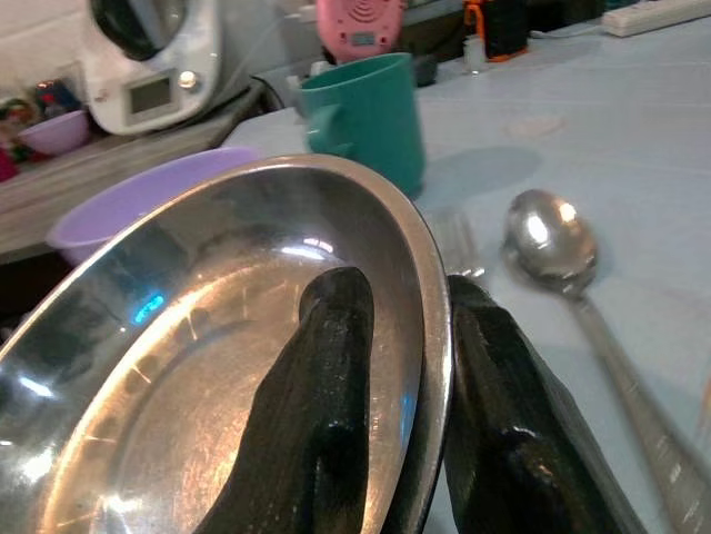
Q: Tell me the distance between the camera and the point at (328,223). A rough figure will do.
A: 6 inches
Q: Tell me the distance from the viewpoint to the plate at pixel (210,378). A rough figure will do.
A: 6 inches
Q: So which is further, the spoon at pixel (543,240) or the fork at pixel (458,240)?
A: The fork
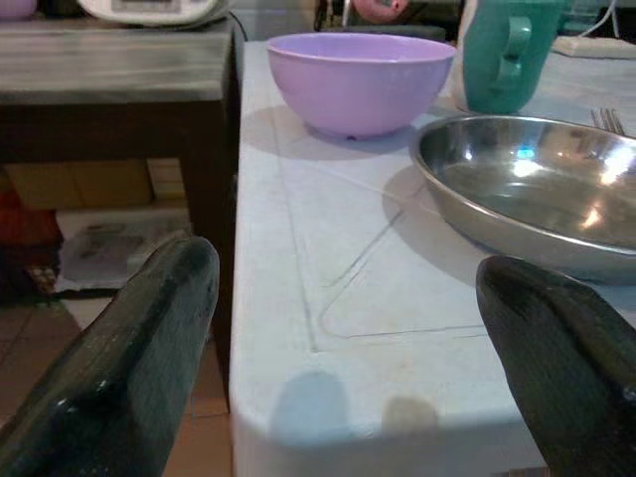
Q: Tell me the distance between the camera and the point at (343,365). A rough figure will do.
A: 5 inches
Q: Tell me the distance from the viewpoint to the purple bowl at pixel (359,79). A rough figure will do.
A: 10 inches
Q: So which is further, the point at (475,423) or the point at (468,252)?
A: The point at (468,252)
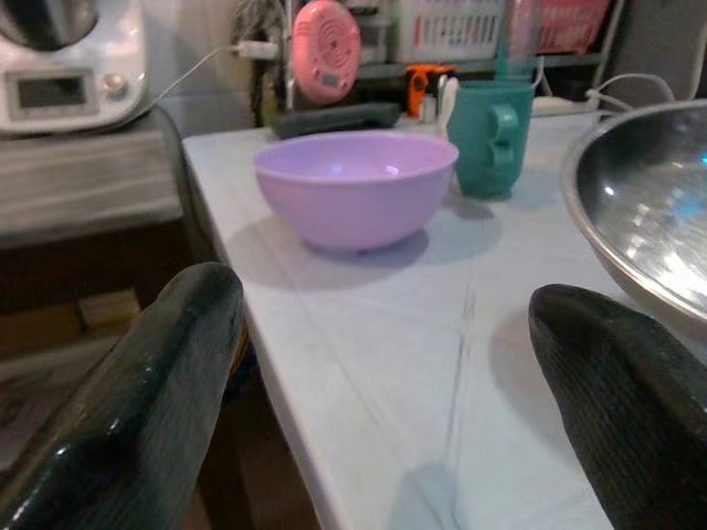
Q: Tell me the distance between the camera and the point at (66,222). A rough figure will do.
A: 15 inches
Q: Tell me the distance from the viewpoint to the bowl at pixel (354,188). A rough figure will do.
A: 10 inches
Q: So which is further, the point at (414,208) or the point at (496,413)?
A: The point at (414,208)
